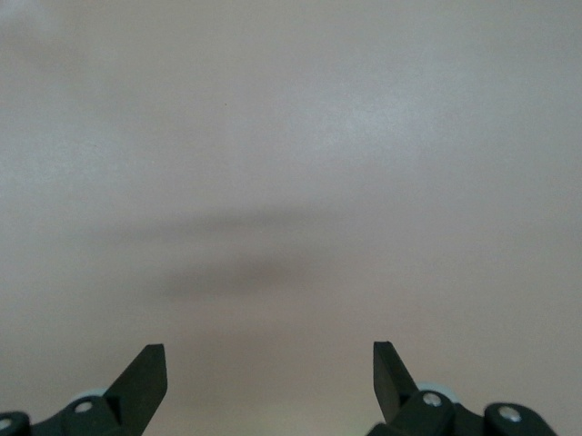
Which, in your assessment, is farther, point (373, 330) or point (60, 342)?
point (60, 342)

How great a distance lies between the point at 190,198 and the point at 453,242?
45.0 cm

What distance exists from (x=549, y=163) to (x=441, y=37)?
0.855 feet

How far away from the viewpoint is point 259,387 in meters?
0.652

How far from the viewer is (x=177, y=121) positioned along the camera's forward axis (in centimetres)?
58.2

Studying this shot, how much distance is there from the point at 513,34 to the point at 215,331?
687 millimetres

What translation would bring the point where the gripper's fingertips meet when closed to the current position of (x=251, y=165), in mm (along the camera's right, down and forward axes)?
(-59, -149, 423)

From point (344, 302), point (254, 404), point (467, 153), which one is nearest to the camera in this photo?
point (467, 153)

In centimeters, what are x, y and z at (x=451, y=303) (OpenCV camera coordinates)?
(27.2, 14.6, 60.3)

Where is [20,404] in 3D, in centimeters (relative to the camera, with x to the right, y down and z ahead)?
(-53.6, 36.4, 68.7)

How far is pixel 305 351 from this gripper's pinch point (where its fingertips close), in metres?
0.505

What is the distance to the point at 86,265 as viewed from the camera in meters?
0.637

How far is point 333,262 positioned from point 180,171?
0.303 metres

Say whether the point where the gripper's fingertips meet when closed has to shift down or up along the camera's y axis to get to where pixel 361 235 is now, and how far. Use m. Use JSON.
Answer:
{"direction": "up", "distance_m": 0.032}

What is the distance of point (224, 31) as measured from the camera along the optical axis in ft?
1.813

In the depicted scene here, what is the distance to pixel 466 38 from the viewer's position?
20.90 inches

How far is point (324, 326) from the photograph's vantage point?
2.050 ft

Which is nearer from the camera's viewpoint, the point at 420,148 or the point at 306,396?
the point at 420,148

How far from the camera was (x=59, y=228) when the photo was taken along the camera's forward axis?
24.78 inches

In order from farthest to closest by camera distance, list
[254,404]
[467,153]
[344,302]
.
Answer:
[254,404] > [344,302] > [467,153]

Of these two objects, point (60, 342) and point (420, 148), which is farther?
point (60, 342)

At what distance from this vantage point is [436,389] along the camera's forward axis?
24.22 inches

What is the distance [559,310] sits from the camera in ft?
1.940

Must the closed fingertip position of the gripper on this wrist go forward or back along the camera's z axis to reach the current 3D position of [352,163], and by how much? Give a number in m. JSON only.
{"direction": "forward", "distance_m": 0.411}

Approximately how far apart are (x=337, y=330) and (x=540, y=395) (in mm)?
378

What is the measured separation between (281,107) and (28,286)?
1.880ft

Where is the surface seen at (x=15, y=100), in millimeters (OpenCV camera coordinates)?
(-475, -204, 595)
